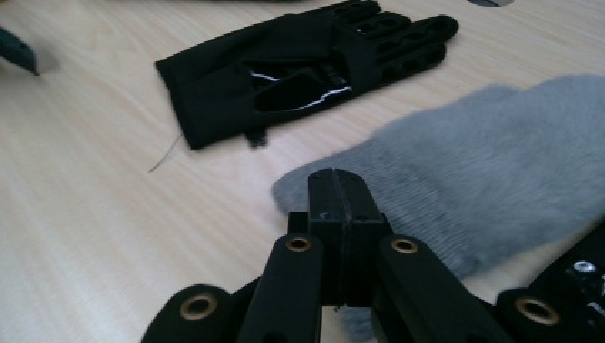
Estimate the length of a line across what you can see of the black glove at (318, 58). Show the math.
Physical size ~ 18.6 cm
Edge pixels: (175, 116), (412, 21)
Size in pixels = sqrt((412 - 175)**2 + (116 - 21)**2) = 255 px
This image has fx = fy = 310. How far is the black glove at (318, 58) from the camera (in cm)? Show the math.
Distance from the camera = focal length * physical size / size in pixels = 310 * 18.6 / 255 = 22.6 cm
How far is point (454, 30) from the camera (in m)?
0.233
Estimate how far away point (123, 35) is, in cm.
26.0
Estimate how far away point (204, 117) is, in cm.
19.3
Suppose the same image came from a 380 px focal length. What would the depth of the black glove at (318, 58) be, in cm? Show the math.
Distance from the camera = focal length * physical size / size in pixels = 380 * 18.6 / 255 = 27.7 cm
